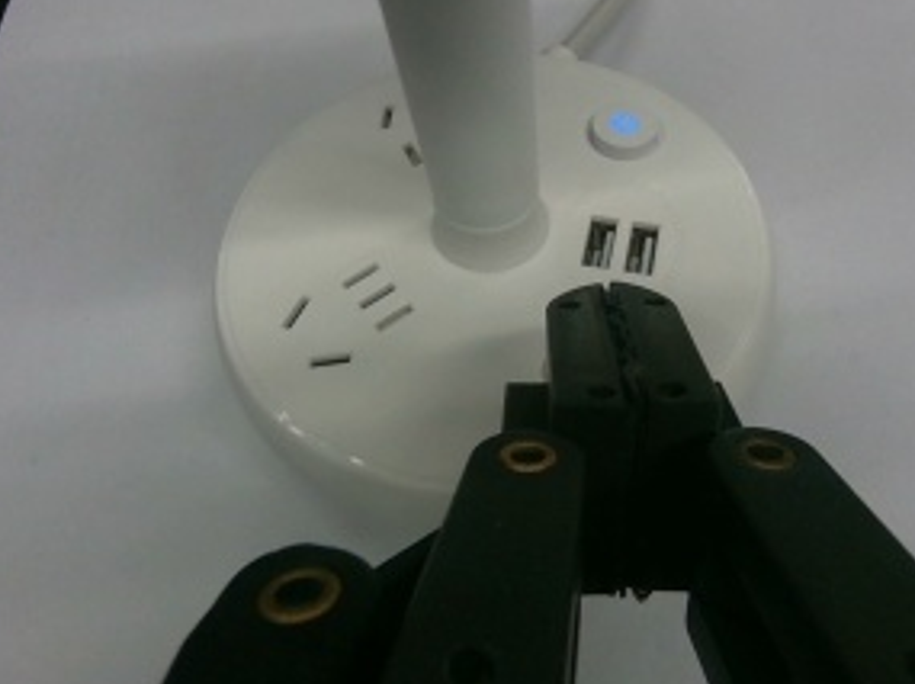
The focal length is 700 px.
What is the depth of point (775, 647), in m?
0.063
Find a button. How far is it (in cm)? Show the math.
Pixel: (621, 130)
Edge pixels: (589, 133), (659, 133)
Span in the image = 659 - 589 = 70 px
Actual span ~ 1.6 cm
Distance from the camera = focal length * actual span / span in the image = 700 * 1.6 / 70 = 16.0 cm
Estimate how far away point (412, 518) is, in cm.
12.7
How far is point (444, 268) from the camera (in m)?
0.141
